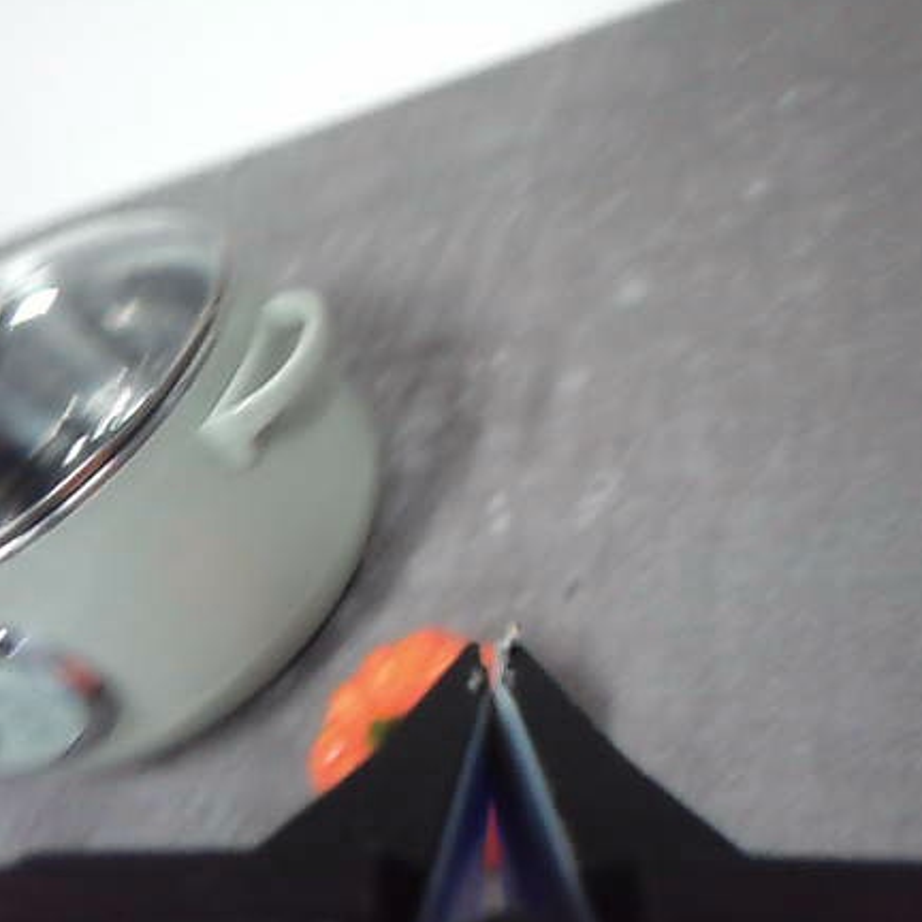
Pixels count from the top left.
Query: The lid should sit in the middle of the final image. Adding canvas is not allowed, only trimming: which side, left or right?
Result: right
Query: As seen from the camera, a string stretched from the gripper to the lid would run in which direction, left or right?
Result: left
